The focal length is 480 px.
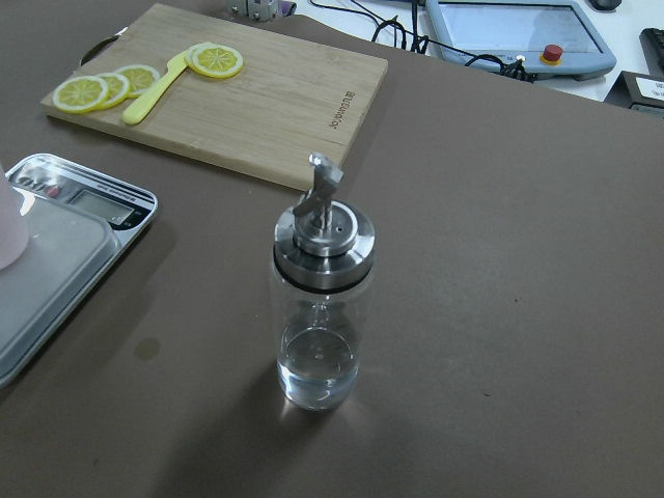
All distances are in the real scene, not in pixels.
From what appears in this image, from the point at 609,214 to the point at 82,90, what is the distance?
22.39 inches

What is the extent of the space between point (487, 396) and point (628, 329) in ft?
0.490

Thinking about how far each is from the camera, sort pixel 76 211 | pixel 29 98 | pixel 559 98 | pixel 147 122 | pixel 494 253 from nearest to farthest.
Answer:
pixel 76 211, pixel 494 253, pixel 147 122, pixel 29 98, pixel 559 98

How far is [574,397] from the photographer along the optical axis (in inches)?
14.57

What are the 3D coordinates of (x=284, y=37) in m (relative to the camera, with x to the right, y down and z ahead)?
(-0.062, -0.270, 0.617)

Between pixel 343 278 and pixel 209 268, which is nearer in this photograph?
pixel 343 278

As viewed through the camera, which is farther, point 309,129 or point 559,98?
point 559,98

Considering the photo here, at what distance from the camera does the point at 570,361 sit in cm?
38.9

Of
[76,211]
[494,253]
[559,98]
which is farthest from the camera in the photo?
[559,98]

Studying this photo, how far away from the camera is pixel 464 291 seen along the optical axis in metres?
0.423

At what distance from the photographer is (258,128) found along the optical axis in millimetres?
511

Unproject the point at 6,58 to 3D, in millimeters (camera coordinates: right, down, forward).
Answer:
(-397, -230, 580)

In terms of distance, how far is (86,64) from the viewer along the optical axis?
1.826ft

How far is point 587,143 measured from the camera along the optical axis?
1.826 ft

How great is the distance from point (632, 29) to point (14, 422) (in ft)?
3.776

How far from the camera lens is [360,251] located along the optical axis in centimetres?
23.4

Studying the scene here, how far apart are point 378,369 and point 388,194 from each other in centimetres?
18.9

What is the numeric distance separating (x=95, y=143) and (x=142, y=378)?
27.5cm

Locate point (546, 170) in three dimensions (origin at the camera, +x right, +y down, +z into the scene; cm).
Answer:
(23.3, -8.4, 52.4)

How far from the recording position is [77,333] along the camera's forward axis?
0.374m

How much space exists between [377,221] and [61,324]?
0.284 metres

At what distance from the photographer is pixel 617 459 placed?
0.344 metres

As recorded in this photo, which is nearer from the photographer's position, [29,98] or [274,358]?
[274,358]
